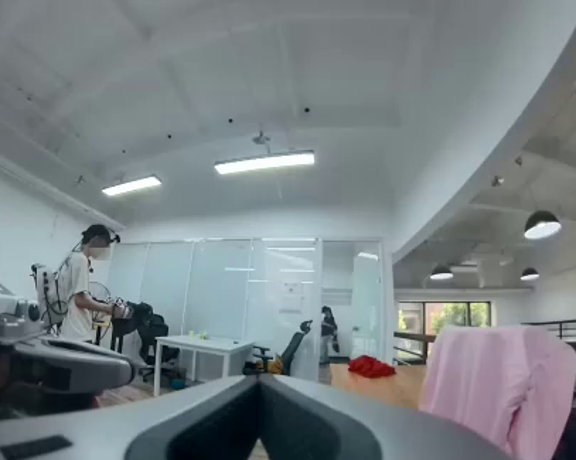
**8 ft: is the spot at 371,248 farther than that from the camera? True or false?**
True.

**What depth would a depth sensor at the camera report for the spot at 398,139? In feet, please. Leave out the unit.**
10.3

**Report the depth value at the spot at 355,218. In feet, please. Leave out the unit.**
12.1

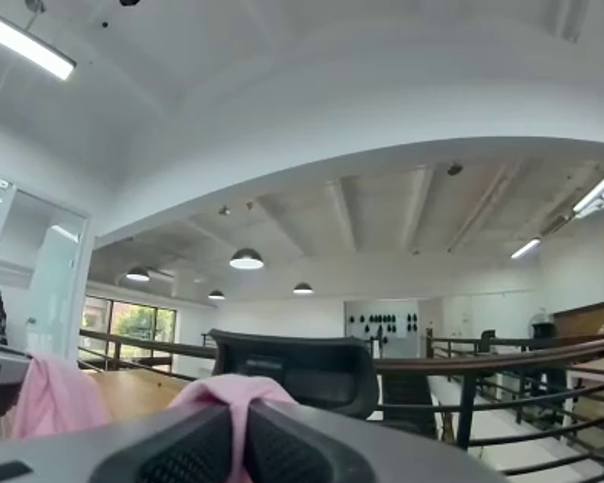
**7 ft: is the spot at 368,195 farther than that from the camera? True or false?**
True.

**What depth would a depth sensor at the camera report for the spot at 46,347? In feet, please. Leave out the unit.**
4.9

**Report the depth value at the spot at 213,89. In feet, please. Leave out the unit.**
8.2

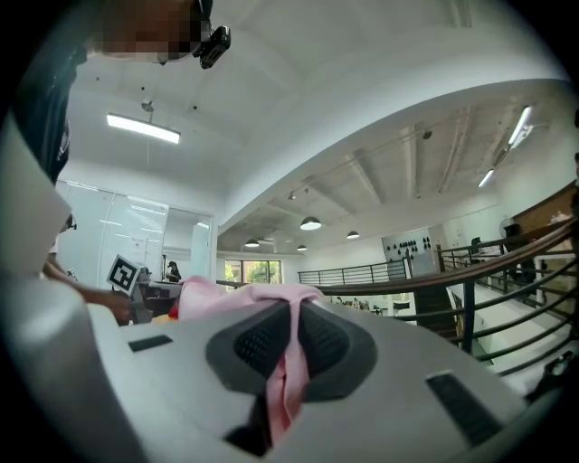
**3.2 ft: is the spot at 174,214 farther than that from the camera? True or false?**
True.

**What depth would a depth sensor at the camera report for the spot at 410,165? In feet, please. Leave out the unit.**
10.8

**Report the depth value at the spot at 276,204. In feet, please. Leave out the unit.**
17.7

